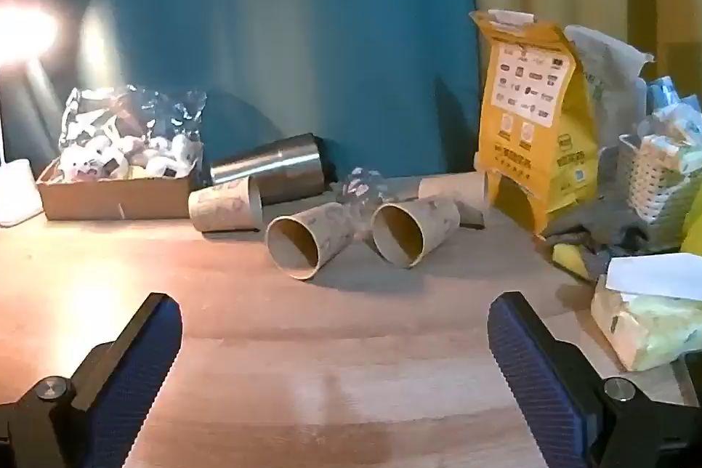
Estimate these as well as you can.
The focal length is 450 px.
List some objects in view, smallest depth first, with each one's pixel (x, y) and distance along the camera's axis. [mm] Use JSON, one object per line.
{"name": "dark gray cloth", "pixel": [603, 228], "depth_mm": 389}
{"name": "cardboard box", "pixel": [538, 150], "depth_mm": 469}
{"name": "brown paper cup", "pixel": [301, 243], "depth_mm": 506}
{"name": "brown paper cup", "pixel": [404, 232], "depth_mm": 509}
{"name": "brown paper cup", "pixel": [469, 191], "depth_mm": 515}
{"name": "brown paper cup", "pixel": [233, 205], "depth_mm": 537}
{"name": "cardboard box", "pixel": [153, 198], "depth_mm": 589}
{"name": "stainless steel tumbler", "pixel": [284, 170], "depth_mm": 611}

